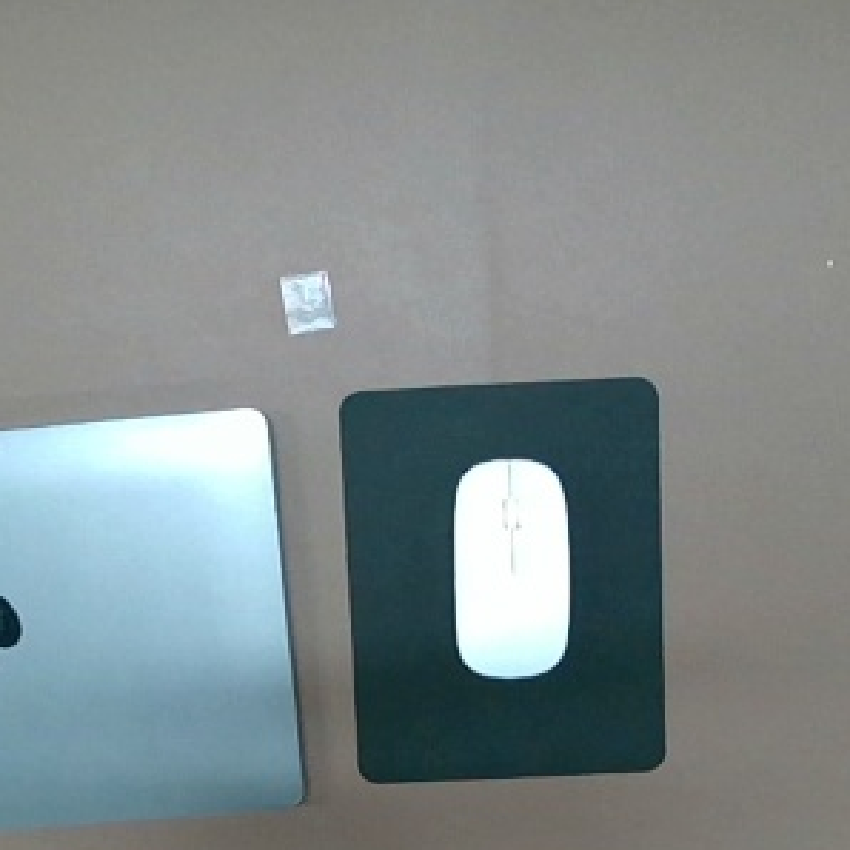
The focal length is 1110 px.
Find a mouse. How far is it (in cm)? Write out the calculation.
Position in the image: (509, 500)
Edges: (511, 460), (511, 677)
Size in pixels = 677 - 460 = 217 px
Actual size ≈ 11.3 cm
Distance = focal length · actual size / size in pixels = 1110 · 11.3 / 217 = 57.8 cm
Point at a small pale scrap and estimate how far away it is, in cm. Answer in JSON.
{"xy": [306, 289], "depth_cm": 56.2}
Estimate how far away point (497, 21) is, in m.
0.544
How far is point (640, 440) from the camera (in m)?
0.566
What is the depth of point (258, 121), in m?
0.553
